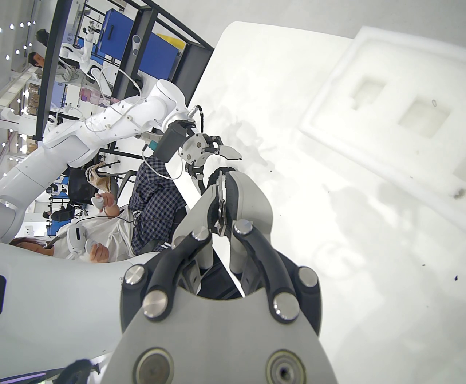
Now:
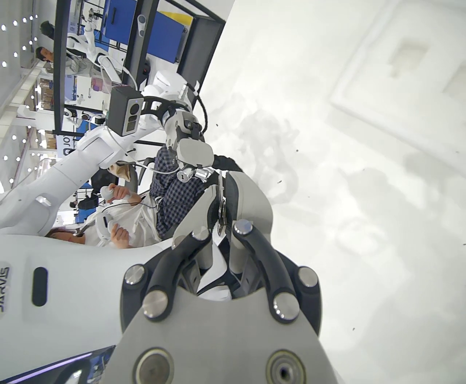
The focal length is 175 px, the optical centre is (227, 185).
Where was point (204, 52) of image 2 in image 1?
[194, 75]
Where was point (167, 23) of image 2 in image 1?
[163, 45]
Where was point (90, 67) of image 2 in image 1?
[82, 77]
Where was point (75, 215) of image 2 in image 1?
[47, 227]
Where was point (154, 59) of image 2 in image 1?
[147, 76]
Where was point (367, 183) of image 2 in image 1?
[333, 205]
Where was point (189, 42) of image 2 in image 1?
[181, 65]
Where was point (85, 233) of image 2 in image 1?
[55, 245]
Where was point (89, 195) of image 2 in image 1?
[64, 206]
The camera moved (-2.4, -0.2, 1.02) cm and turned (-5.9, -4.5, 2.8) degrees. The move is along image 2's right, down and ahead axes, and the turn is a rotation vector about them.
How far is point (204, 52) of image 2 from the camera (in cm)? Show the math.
Same point in image 1: (194, 75)
Lens distortion: too large to triangulate
Depth by eye ~ 101.7 cm
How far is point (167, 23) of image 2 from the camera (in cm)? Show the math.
Same point in image 1: (163, 45)
Lens distortion: too large to triangulate
Depth by eye ~ 165.4 cm
